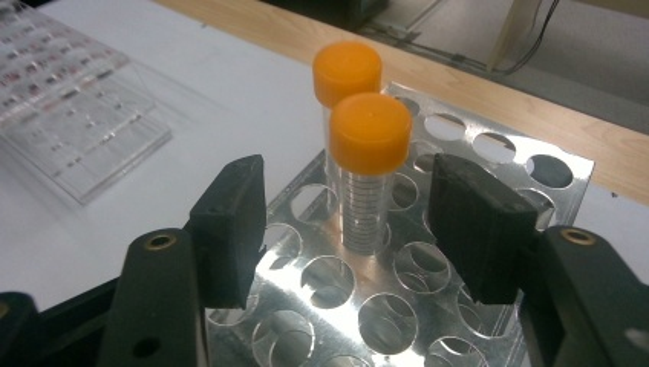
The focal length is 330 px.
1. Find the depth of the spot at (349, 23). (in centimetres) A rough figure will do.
The camera is 150 centimeters from the spot at (349, 23).
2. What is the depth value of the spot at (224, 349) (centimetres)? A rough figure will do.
Approximately 10 centimeters.
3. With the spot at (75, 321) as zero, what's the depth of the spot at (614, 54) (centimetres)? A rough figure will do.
That's about 140 centimeters.
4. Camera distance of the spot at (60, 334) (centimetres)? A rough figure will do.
Looks like 6 centimeters.
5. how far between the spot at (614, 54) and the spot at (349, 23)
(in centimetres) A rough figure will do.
~118 centimeters
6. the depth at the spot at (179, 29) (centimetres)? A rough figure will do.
I'd say 36 centimeters.
